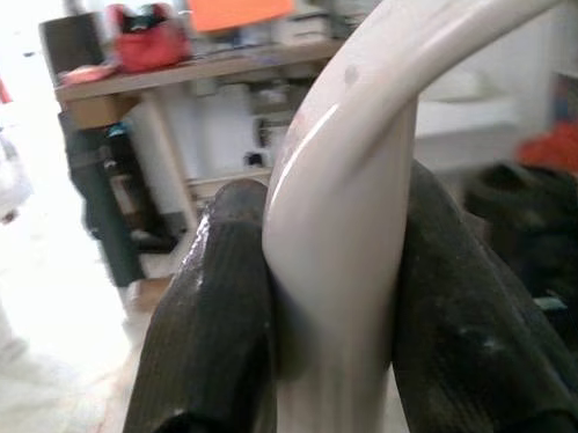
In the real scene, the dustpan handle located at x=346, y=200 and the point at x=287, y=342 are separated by 2.6 cm, point to point.
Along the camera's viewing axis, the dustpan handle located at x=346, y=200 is 5.8 cm out.
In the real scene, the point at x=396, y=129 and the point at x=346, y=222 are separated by 1.3 cm, point to point.
